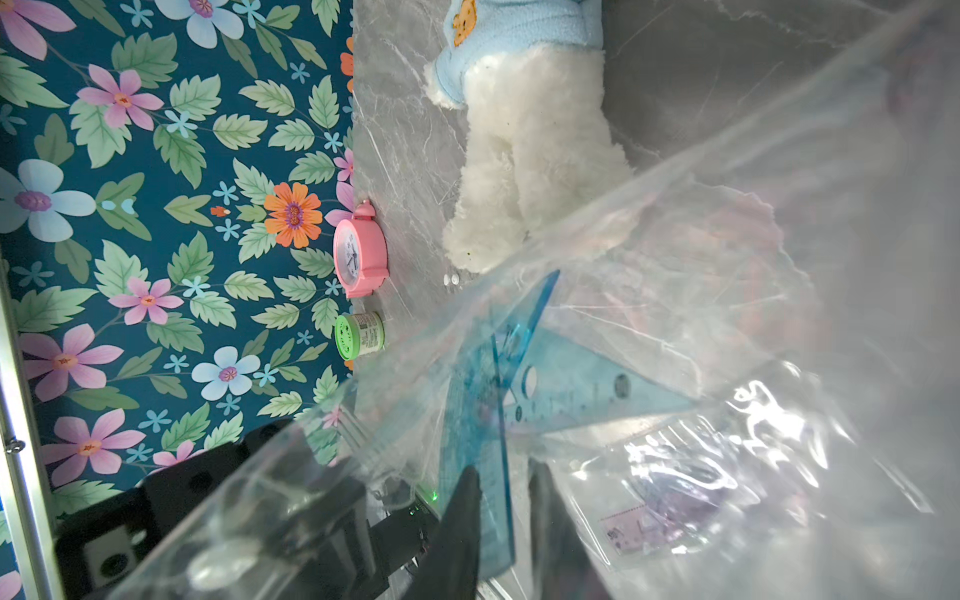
<question>gripper aperture needed for the green-lidded jar at x=358, y=336? Roughly is fine.</question>
<answer>79 mm</answer>
<question>How far is the green-lidded jar at x=358, y=336 from where the picture was taken? Roughly is fine.</question>
<answer>522 mm</answer>
